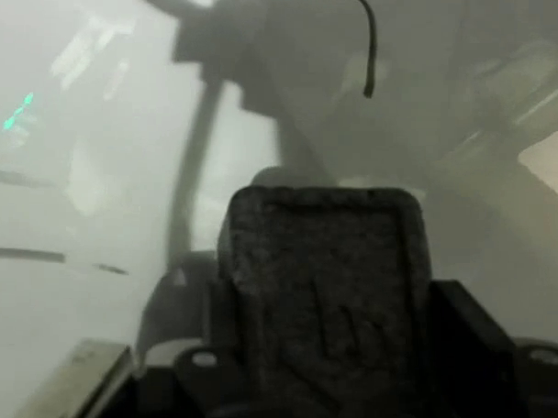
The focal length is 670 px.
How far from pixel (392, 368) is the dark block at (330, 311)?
roughly 0.018 m
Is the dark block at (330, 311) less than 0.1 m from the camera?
no
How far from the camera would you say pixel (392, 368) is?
It's 0.148 m away.
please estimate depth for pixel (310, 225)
That's 0.169 m.
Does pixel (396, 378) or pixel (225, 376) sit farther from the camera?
Probably pixel (396, 378).
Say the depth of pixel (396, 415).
0.141 m from the camera.
